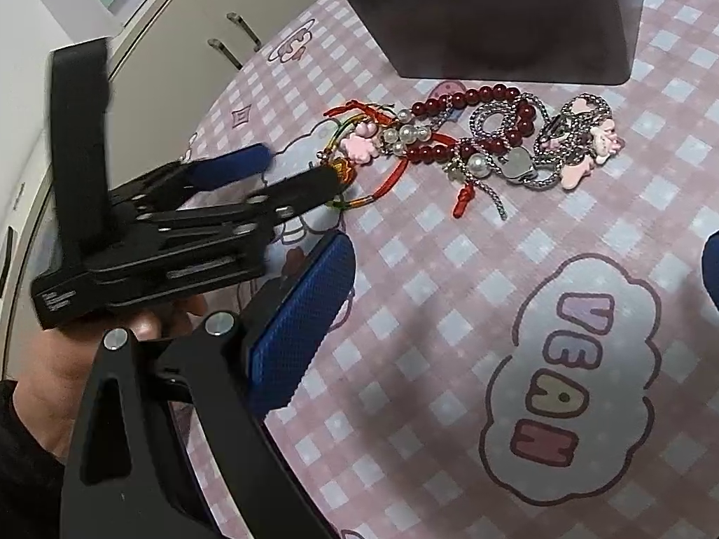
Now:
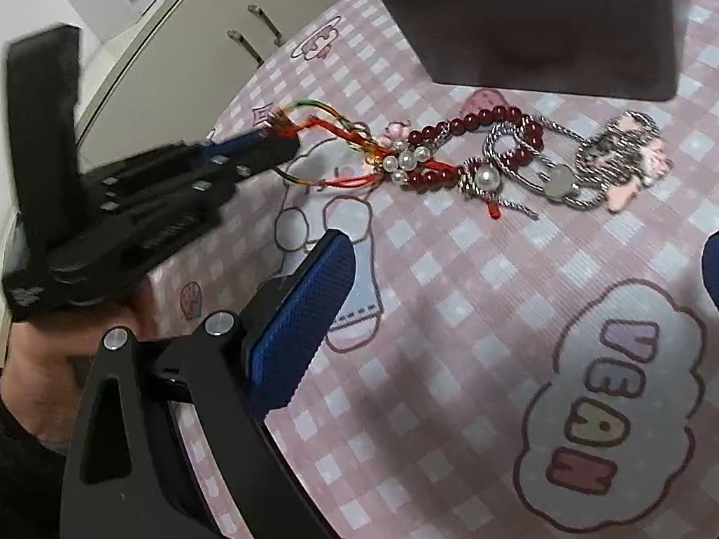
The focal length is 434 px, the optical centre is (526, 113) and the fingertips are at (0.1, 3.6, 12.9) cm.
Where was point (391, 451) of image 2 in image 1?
[364, 429]
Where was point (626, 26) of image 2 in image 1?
[574, 13]
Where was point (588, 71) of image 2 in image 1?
[543, 59]
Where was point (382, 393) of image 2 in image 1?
[355, 373]
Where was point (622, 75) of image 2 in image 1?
[575, 61]
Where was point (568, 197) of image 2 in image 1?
[526, 179]
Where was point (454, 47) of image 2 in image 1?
[416, 41]
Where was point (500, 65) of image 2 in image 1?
[461, 57]
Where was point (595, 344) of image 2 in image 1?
[552, 317]
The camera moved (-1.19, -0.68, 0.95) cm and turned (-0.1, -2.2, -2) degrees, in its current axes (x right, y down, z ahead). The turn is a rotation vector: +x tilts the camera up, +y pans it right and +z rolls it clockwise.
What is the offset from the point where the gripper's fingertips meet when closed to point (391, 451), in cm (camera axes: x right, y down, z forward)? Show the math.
Same point in image 1: (364, 429)
Lens distortion: too large to triangulate
Estimated depth ≈ 12.5 cm
Right of the camera ≈ -5.3 cm
Down from the camera ≈ 13.2 cm
From the fingertips = (right, down, depth) − fingertips = (-5.3, 13.2, 12.5) − (0.1, 3.6, 12.9) = (-5.4, 9.6, -0.4) cm
Would the fingertips close on that exact spot? no
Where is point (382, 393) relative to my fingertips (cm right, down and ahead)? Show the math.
Same point in image 1: (355, 373)
Lens distortion: too large to triangulate
Estimated depth ≈ 14.3 cm
Right of the camera ≈ -5.9 cm
Down from the camera ≈ 11.4 cm
From the fingertips = (right, down, depth) − fingertips = (-5.9, 11.4, 14.3) − (0.1, 3.6, 12.9) = (-6.0, 7.8, 1.4) cm
Would the fingertips close on that exact spot? no
